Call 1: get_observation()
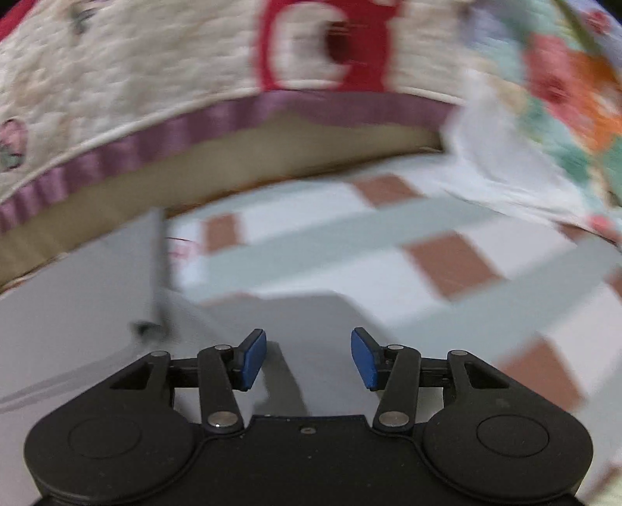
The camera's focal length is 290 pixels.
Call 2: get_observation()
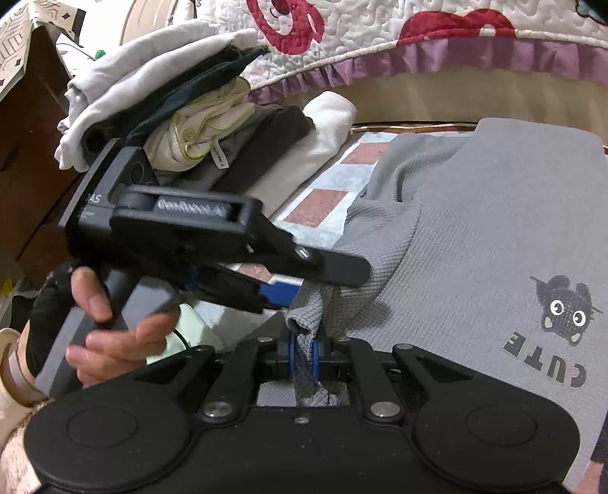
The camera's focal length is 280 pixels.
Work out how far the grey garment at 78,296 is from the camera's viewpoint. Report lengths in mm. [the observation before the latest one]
264 mm.

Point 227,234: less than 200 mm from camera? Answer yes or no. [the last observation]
Yes.

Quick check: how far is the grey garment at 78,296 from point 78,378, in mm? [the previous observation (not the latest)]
117 mm.

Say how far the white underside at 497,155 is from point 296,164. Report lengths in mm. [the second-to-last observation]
262 mm.

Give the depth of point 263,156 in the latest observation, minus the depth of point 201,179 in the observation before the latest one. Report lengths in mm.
55 mm.

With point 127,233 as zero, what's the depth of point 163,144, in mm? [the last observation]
151 mm.

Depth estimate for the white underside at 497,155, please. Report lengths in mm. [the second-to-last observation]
293 mm.

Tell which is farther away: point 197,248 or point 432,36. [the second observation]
Point 432,36.

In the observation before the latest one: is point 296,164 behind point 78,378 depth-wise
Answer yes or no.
Yes.

